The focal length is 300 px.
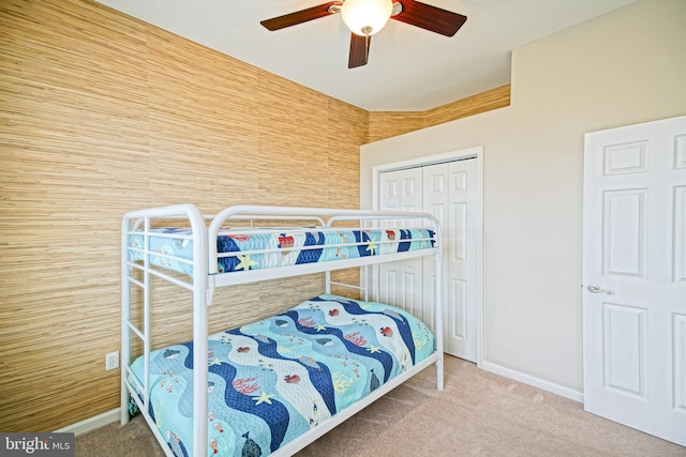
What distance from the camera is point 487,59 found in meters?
2.51

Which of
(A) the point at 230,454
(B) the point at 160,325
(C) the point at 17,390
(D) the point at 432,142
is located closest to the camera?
(A) the point at 230,454

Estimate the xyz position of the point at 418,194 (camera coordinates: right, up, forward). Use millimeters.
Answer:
(785, 356, 3146)

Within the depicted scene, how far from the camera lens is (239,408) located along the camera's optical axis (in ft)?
4.38

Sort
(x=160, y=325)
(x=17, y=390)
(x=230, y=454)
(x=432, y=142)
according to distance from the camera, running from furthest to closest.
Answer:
(x=432, y=142) > (x=160, y=325) > (x=17, y=390) > (x=230, y=454)

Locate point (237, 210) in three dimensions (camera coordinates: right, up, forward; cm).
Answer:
(-41, 7, 116)

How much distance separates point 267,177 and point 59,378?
191 centimetres

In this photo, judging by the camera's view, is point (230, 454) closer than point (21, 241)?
Yes

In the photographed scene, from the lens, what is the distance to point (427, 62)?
8.36ft

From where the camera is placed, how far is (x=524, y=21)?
81.7 inches

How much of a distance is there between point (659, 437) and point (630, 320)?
2.20 ft

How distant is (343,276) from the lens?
345 centimetres

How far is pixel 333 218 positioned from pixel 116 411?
2023 millimetres

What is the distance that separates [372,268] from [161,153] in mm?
2372

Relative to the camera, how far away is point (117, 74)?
6.40 feet

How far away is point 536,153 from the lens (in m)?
2.30

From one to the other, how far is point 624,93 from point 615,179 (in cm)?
56

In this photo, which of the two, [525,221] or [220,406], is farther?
[525,221]

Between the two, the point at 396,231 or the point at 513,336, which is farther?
the point at 513,336

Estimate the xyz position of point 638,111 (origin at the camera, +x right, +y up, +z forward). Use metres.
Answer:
(1.84, 0.73, 1.89)

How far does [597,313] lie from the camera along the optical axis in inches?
78.8

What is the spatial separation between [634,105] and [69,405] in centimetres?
391

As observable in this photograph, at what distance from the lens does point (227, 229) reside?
183 centimetres
